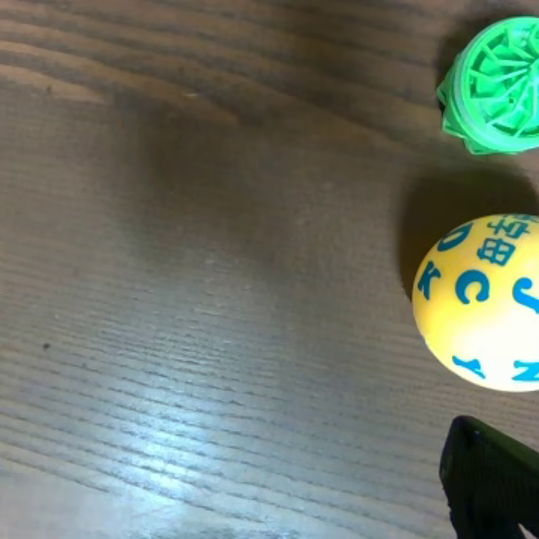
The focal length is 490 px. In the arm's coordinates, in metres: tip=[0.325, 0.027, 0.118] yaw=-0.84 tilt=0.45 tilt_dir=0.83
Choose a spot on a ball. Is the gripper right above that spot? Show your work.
Ball: at (514, 301)
Going straight down, the gripper lands at: (213, 341)
Gap right in the image ≈ 0.099 m
Gap up in the image ≈ 0.025 m
Image right, in the arm's axes = (cos(yaw), sin(yaw)) = (cos(-0.84), sin(-0.84)) = (0.667, -0.745)
Image up, in the arm's axes = (-sin(yaw), cos(yaw)) = (0.745, 0.667)
Move = gap right * image right + gap up * image up = 0.099 * (0.667, -0.745) + 0.025 * (0.745, 0.667) = (0.085, -0.057) m
Target = tip + move = (0.325, 0.027) + (0.085, -0.057) = (0.410, -0.030) m
Distance to move = sqrt(0.085^2 + (-0.057)^2) = 0.102 m
Lined up (within 0.02 m)? 0.102 >= 0.02, so no
